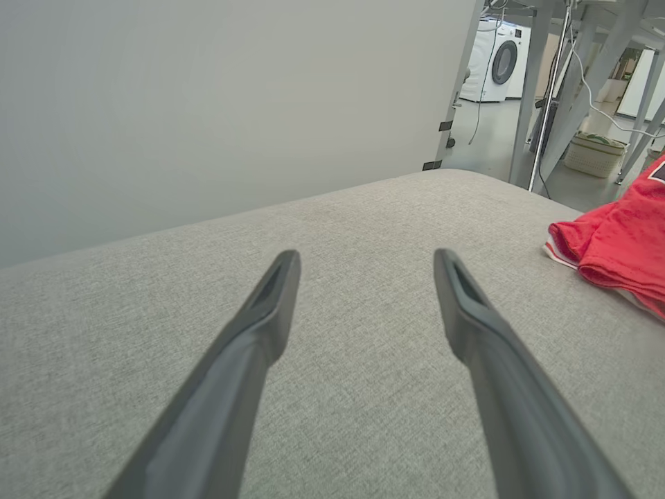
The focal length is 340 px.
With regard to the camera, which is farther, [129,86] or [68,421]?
[129,86]

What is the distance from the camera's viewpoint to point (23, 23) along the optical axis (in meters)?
0.337

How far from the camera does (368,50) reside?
555 millimetres

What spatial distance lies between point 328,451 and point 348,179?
575mm

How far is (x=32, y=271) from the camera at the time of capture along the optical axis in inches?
10.23

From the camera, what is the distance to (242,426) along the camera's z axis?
0.068 metres

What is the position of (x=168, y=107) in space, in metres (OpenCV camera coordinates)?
(-0.215, -0.188, 0.449)

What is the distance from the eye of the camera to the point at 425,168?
795mm

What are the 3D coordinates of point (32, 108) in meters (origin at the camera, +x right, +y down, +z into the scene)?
(-0.334, -0.157, 0.379)

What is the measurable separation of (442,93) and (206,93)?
483 millimetres

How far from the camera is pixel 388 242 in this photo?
321 millimetres

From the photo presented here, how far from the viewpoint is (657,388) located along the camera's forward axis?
0.206m

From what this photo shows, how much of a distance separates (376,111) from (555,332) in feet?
1.693

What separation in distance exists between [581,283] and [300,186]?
462 mm

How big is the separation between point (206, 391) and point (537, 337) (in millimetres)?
239

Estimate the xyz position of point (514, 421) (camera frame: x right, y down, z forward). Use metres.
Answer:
(0.034, 0.032, 0.061)

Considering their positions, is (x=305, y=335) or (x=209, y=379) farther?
(x=305, y=335)

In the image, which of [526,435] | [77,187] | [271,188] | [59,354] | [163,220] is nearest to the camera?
[526,435]

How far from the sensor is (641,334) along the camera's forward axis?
0.247m

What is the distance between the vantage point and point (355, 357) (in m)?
0.202

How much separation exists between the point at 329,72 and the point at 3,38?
0.395m

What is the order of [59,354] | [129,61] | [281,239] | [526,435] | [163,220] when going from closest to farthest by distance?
[526,435] < [59,354] < [281,239] < [129,61] < [163,220]

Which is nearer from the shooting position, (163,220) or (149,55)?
(149,55)
